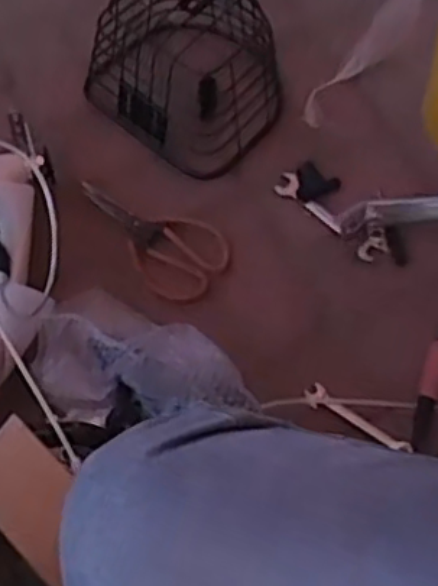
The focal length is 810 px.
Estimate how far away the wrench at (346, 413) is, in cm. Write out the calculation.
Edges: (309, 386), (409, 452)
True size across the line of sight ≈ 12.5 cm
Apparent size = √((409 - 309)² + (452 - 386)²) = 120 px
Distance = focal length × true size / apparent size = 810 × 12.5 / 120 = 84.4 cm
